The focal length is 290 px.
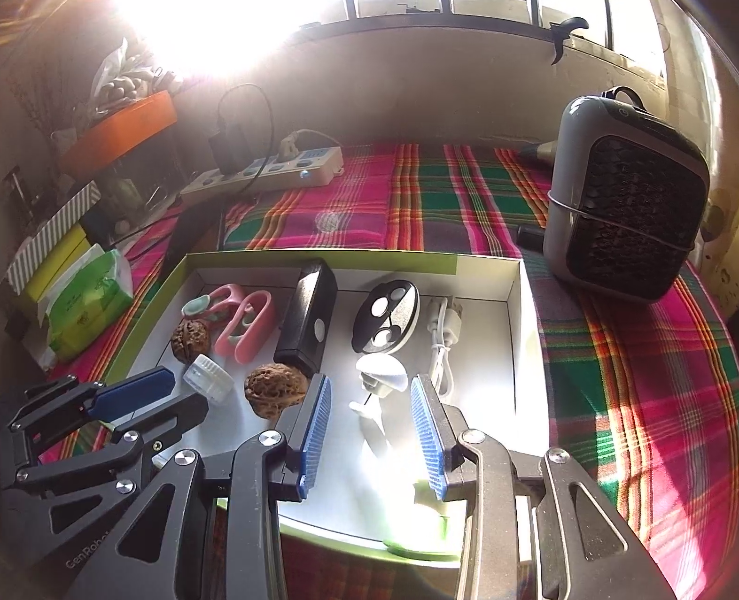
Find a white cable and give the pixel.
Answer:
(442, 333)

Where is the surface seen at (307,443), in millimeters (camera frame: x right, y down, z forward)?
(-19, 43, 78)

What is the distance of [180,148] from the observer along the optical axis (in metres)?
0.437

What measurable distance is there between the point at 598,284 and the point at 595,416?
0.294 feet

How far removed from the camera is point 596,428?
10.7 cm

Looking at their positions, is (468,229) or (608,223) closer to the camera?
(608,223)

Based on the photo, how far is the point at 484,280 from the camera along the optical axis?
160mm

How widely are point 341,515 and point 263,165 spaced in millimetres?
390

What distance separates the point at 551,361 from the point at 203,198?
451 millimetres

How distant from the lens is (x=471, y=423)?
12.5 cm

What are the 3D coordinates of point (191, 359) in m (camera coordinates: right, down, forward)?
(-0.113, 0.037, 0.156)

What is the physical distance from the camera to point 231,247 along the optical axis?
0.255m

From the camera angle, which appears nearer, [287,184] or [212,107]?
[287,184]

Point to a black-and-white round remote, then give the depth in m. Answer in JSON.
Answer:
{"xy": [386, 317], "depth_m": 0.147}

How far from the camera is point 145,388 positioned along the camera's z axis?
0.118m

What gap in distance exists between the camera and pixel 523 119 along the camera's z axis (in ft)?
1.117

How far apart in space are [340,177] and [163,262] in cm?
23.7

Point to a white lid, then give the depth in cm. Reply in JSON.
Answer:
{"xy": [208, 376], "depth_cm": 13.6}

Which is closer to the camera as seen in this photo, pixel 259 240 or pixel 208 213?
pixel 259 240

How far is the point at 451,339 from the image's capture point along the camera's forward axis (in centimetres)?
14.9

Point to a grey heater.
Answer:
(624, 201)
